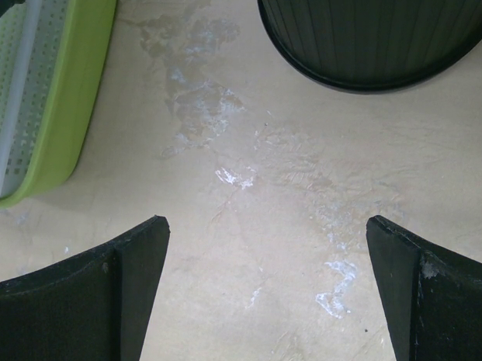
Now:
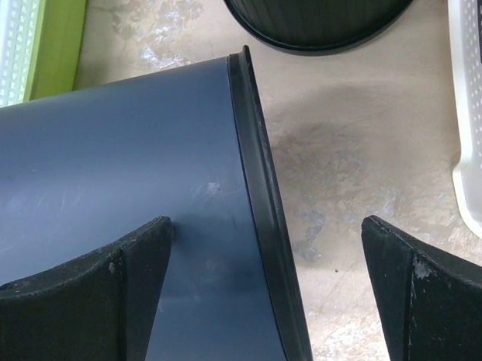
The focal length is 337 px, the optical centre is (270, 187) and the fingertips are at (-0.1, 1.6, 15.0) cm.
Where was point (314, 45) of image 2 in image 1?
[362, 83]
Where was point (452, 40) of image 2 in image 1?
out of view
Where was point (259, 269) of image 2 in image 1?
out of view
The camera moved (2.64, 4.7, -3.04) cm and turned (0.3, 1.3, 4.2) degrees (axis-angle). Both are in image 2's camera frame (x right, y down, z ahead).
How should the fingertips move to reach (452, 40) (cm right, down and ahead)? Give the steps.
Same point in image 1: out of view, so can't triangulate
Estimated depth ≈ 30.0 cm
Right of the camera ≈ 16.6 cm
Down from the camera ≈ -13.2 cm
Offset = (right, down, depth) - fingertips = (16.6, -13.2, 30.0) - (-0.1, 1.6, 15.0) = (16.7, -14.8, 15.0) cm
Between the fingers? no
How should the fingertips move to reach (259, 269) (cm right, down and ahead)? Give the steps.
Same point in image 1: out of view, so can't triangulate
Estimated depth ≈ 14.2 cm
Right of the camera = (x - centre x) × depth / focal length = (259 - 270) × 14.2 / 337 = -0.5 cm
Down from the camera = (y - centre y) × depth / focal length = (269 - 187) × 14.2 / 337 = 3.5 cm
Offset = (right, down, depth) - fingertips = (-0.5, 3.5, 14.2) - (-0.1, 1.6, 15.0) = (-0.4, 1.9, -0.8) cm
Between the fingers? yes
